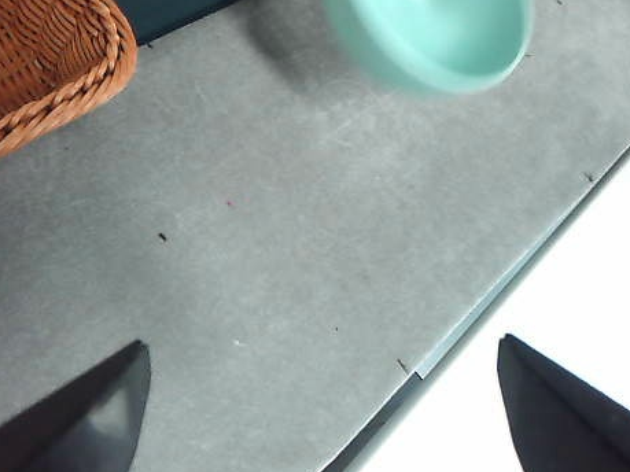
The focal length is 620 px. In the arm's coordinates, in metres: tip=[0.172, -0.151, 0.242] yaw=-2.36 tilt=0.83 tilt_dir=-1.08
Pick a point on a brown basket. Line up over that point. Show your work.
Brown basket: at (30, 43)
Going straight down, the gripper lands at: (199, 439)
Offset right in the picture ~ -0.110 m
Offset up in the picture ~ 0.200 m
Picture right, in the arm's axes = (cos(yaw), sin(yaw)) = (cos(-2.36), sin(-2.36)) = (-0.710, -0.704)
Picture up, in the arm's axes = (-sin(yaw), cos(yaw)) = (0.704, -0.710)
Move = offset right * picture right + offset up * picture up = -0.110 * (-0.710, -0.704) + 0.200 * (0.704, -0.710) = (0.219, -0.065) m
Goal = tip + move = (0.172, -0.151) + (0.219, -0.065) = (0.391, -0.216) m
Length of the move = sqrt(0.219**2 + (-0.065)**2) = 0.228 m
Lined up before moving (within 0.02 m)? 0.228 >= 0.02, so no
